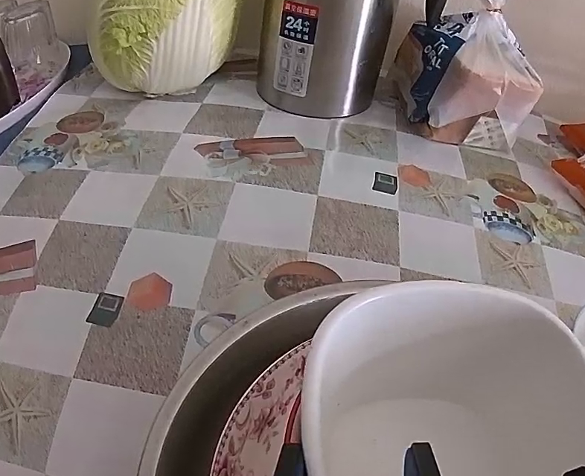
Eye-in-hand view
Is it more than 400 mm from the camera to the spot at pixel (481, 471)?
No.
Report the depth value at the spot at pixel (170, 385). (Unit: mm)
252 mm.
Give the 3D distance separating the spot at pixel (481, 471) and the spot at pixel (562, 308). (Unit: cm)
23 cm.
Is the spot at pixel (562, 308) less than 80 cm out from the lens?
Yes.
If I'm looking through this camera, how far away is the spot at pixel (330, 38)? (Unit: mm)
399 mm.
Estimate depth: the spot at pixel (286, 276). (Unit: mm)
313 mm.
